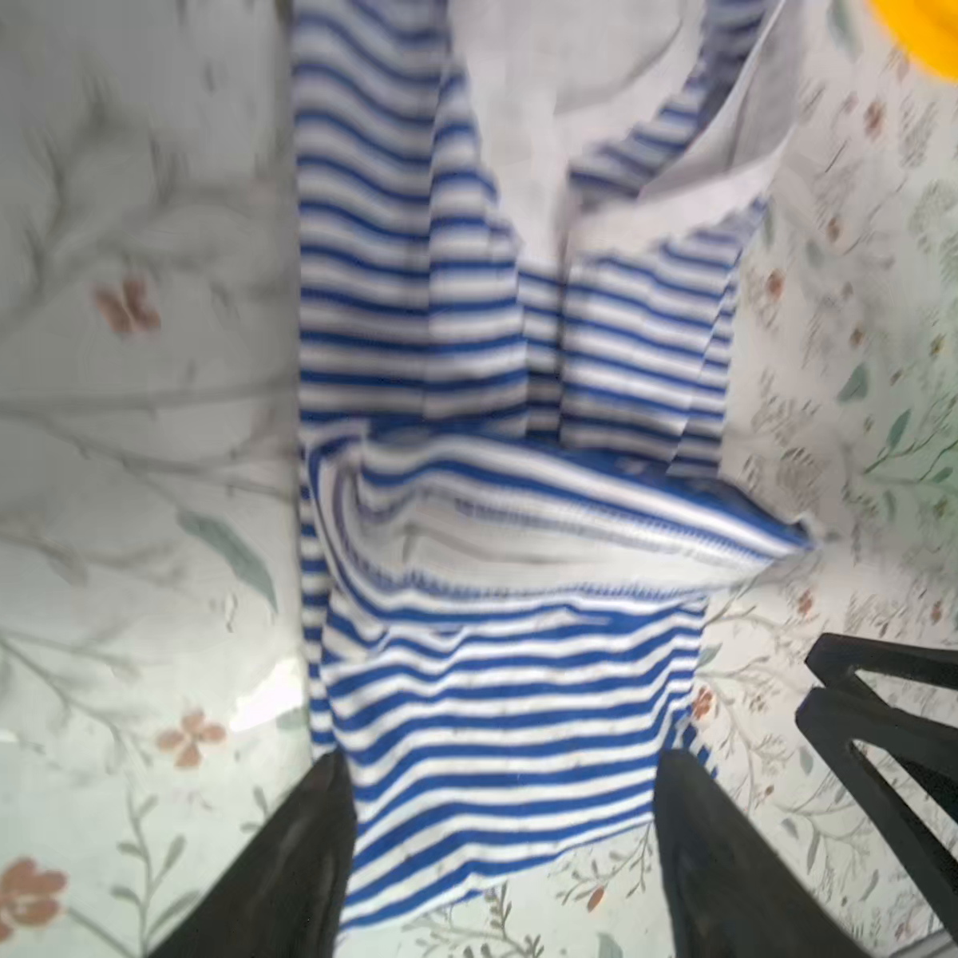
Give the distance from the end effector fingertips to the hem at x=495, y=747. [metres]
About 0.094 metres.

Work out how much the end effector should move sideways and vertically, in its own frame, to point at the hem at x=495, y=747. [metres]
0.005 metres left, 0.070 metres down.

